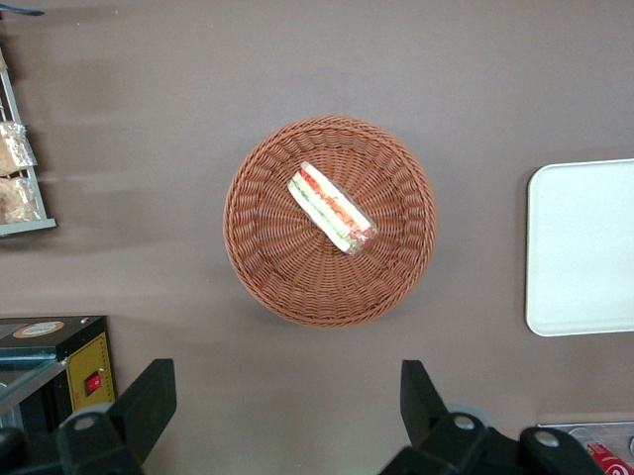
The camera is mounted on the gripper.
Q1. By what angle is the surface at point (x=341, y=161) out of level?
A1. 3°

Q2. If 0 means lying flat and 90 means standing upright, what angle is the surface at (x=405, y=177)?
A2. 64°

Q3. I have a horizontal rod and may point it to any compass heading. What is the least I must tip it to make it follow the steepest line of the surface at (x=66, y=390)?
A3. 83°

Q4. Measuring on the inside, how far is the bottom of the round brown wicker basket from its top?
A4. 1.8 inches

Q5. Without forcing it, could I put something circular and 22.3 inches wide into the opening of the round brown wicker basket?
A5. No

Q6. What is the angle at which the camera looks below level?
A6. 81°

